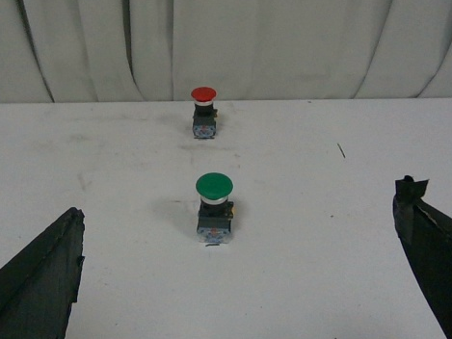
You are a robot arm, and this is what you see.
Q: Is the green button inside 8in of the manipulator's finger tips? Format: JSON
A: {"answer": false}
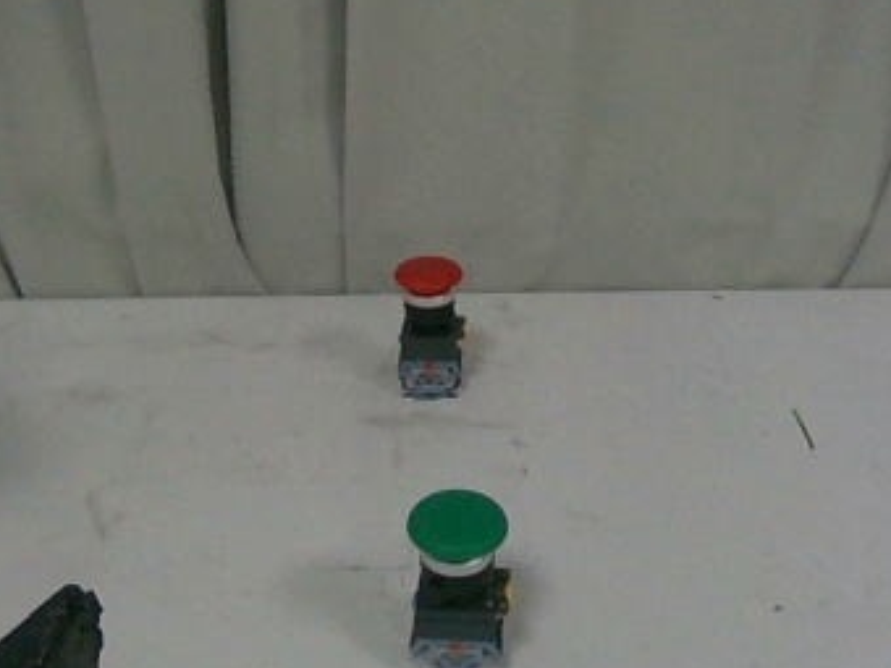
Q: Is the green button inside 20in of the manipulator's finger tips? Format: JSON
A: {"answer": true}
